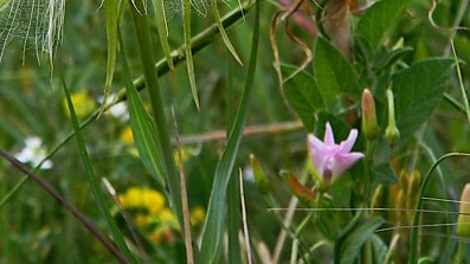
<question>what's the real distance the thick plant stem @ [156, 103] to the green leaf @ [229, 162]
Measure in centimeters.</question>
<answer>Best guess: 1.7 centimeters.</answer>
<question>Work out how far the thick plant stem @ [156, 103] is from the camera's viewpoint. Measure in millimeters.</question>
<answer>Maybe 292 millimeters.</answer>
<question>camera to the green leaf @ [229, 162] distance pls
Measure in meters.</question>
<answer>I'd estimate 0.284 meters.</answer>
